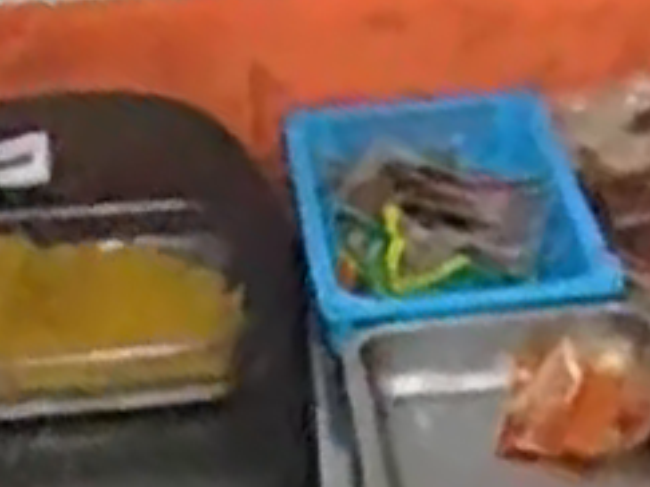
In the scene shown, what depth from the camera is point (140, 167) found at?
1366 mm

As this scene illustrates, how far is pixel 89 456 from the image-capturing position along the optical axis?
3.977 feet

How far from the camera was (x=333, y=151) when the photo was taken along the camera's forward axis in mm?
1491

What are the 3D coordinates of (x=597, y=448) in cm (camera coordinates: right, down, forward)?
(16.7, 12.5, 120.2)

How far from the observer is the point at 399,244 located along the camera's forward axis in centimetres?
136.3

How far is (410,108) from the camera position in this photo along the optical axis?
5.022 feet

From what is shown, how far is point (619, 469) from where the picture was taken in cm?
118.2

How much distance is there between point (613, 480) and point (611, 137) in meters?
0.396

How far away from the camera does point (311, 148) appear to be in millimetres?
1492

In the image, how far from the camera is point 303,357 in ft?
4.168

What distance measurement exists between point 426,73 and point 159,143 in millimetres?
242

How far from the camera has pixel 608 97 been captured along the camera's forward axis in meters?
1.531

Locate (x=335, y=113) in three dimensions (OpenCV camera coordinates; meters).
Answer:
(0.008, -0.101, 1.535)

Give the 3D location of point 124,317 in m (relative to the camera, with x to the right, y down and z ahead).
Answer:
(-0.149, 0.055, 1.463)

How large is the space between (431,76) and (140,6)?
0.230m

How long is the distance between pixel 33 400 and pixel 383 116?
43.8 centimetres

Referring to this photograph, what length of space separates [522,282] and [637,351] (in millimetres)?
108
